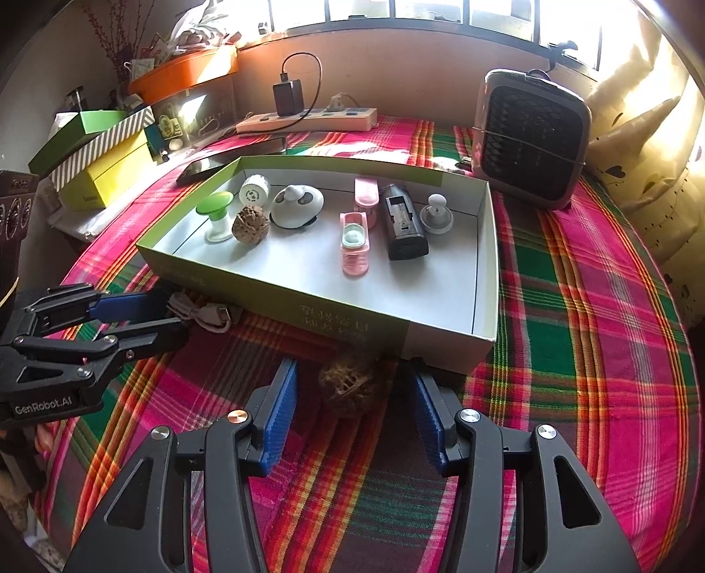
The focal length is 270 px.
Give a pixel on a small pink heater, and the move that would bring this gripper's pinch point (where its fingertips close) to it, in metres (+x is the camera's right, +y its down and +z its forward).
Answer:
(533, 137), offset (0.166, -0.181, 0.045)

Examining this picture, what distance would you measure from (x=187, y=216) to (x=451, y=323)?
0.227 meters

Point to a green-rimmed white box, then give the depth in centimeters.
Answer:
(335,318), 12.3 centimeters

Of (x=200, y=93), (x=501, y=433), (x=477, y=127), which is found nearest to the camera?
(x=501, y=433)

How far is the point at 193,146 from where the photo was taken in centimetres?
44.8

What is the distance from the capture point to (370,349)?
0.435ft

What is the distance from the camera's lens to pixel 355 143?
33.1cm

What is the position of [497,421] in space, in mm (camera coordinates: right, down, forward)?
(72, 62, 110)

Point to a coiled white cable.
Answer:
[203, 311]

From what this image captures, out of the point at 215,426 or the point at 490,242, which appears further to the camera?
the point at 490,242

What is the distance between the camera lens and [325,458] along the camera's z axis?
0.350 ft

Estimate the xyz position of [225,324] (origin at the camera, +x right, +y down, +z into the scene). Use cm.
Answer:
(-7.6, 1.7, 15.2)

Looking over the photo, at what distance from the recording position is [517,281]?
16.5 cm

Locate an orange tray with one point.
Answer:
(185, 75)

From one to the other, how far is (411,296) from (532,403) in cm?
9.5

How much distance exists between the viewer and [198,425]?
11.5 centimetres

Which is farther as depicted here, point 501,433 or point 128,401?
point 128,401

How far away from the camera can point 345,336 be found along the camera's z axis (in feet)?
0.443

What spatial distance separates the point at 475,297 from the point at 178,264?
18.7cm

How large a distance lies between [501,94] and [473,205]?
4.60 inches

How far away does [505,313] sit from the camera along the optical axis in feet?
0.490
